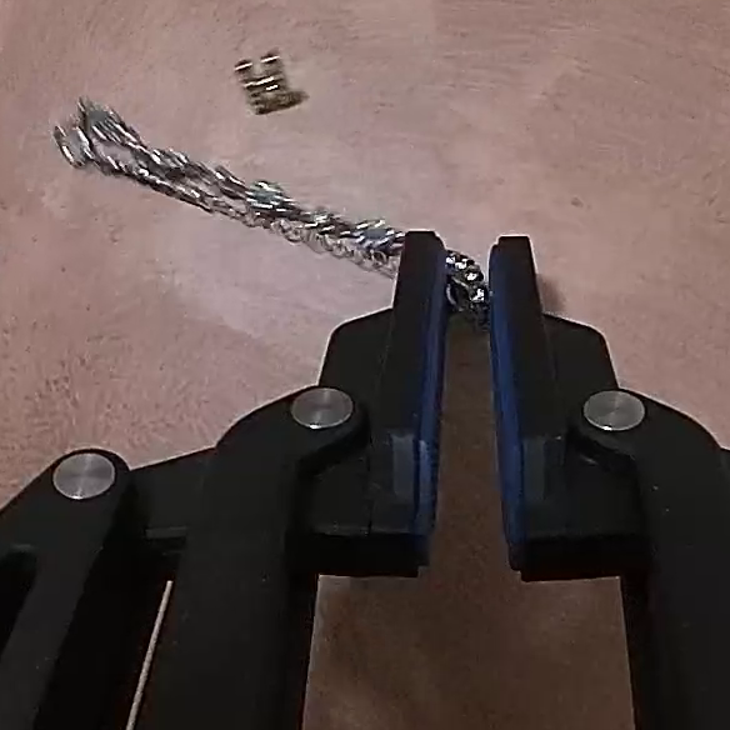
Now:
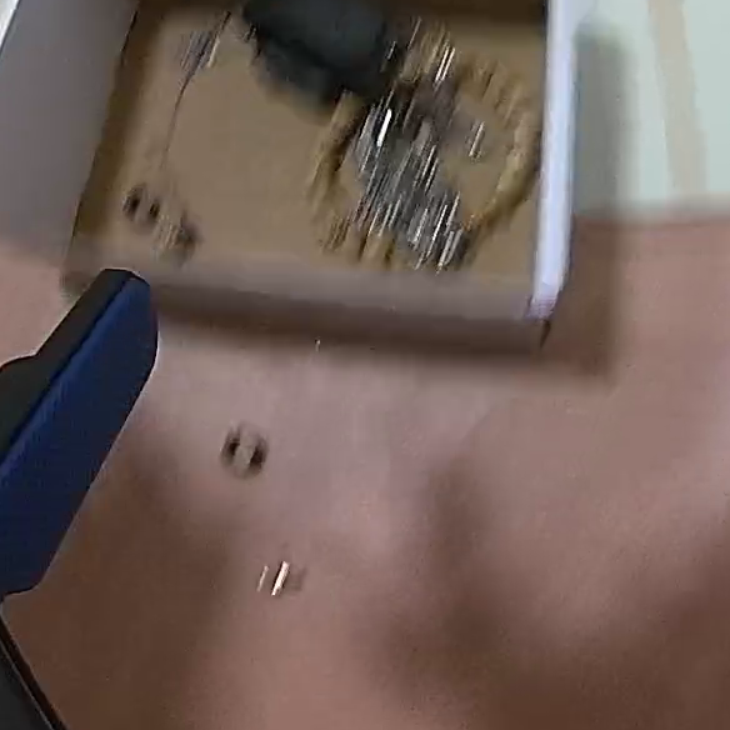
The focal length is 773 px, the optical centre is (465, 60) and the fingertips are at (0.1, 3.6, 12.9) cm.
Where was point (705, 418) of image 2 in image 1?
out of view
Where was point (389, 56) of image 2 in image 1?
out of view
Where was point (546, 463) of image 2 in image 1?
out of view
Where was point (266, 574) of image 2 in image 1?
[255, 58]
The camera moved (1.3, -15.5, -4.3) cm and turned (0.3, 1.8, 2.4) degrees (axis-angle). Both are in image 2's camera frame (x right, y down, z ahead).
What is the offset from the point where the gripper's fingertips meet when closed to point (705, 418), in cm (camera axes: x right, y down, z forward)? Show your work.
In image 1: out of view, so can't triangulate
Depth ≈ 21.5 cm
Right of the camera ≈ 7.5 cm
Down from the camera ≈ 11.2 cm
From the fingertips = (right, down, depth) − fingertips = (7.5, 11.2, 21.5) − (0.1, 3.6, 12.9) = (7.4, 7.6, 8.6) cm
Between the fingers? no
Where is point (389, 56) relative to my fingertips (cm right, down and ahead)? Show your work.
In image 1: out of view, so can't triangulate
Depth ≈ 23.3 cm
Right of the camera = (x − centre x) × depth / focal length = (389 − 465) × 23.3 / 773 = -2.3 cm
Down from the camera = (y − centre y) × depth / focal length = (56 − 60) × 23.3 / 773 = -0.1 cm
From the fingertips = (right, down, depth) − fingertips = (-2.3, -0.1, 23.3) − (0.1, 3.6, 12.9) = (-2.4, -3.7, 10.4) cm
Between the fingers? no
